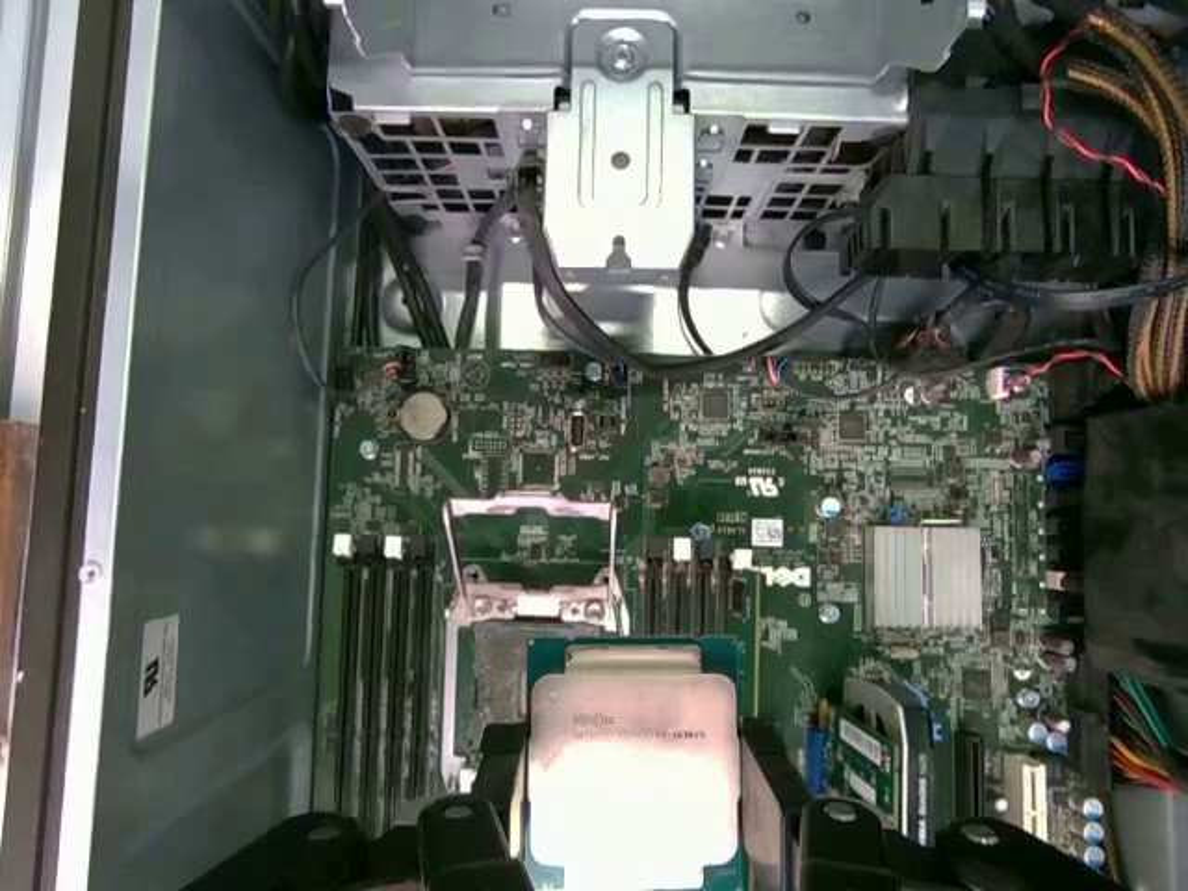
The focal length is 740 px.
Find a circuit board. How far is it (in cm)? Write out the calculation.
Location: (756, 492)
Opposite edges: (325, 589), (1043, 603)
Span in pixels = √((1043 - 325)² + (603 - 589)²) = 718 px
Actual span ≈ 29.9 cm
Distance = focal length × actual span / span in pixels = 740 × 29.9 / 718 = 30.8 cm
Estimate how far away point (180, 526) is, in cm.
20.4
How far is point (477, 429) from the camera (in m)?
0.31
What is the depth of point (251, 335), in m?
0.24
